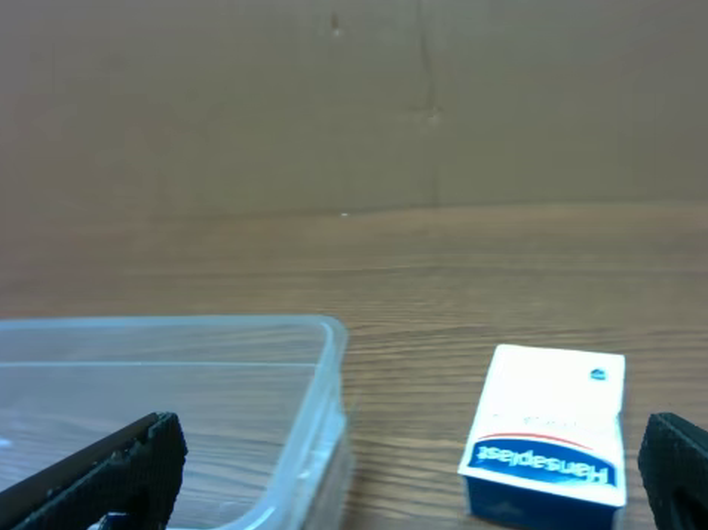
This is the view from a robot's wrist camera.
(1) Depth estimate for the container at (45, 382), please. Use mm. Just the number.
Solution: 329
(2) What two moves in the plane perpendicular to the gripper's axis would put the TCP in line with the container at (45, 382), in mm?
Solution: left by 250, down by 140
